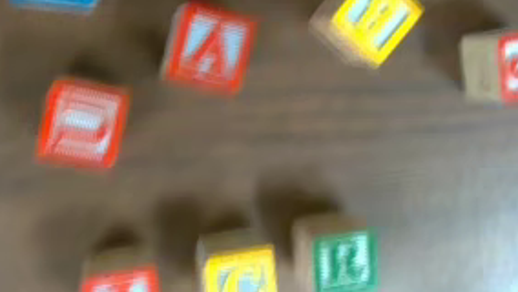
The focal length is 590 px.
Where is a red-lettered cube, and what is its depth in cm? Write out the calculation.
Position in the image: (210, 37)
Opposite edges: (198, 86), (219, 9)
Size in pixels = √((219 - 198)² + (86 - 9)²) = 80 px
Real size ≈ 3.2 cm
Depth = focal length · real size / size in pixels = 590 · 3.2 / 80 = 23.6 cm
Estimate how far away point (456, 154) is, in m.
0.306
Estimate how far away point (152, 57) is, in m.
0.265
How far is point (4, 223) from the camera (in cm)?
26.1
